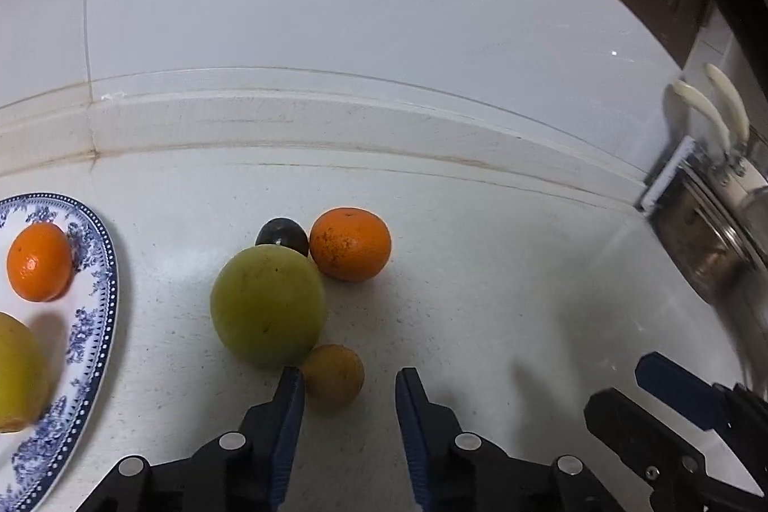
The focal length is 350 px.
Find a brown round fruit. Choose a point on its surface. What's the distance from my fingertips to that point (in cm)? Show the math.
Where the fingertips would meet: at (349, 379), depth: about 13.1 cm
Brown round fruit: at (332, 370), depth: about 12.8 cm
Forward = object depth - fingertip depth = 12.8 - 13.1 = -0.3 cm
Right of the fingertips: about -0.6 cm
Down from the fingertips: about -0.4 cm
Straight-line distance = sqrt(forward^2 + right^2 + down^2) = sqrt((-0.3)^2 + (-0.6)^2 + (-0.4)^2) = 0.8 cm
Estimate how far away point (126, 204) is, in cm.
18.7
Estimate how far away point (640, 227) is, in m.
0.38
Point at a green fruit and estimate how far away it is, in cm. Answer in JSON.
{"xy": [267, 296], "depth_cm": 12.1}
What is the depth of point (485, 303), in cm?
19.9
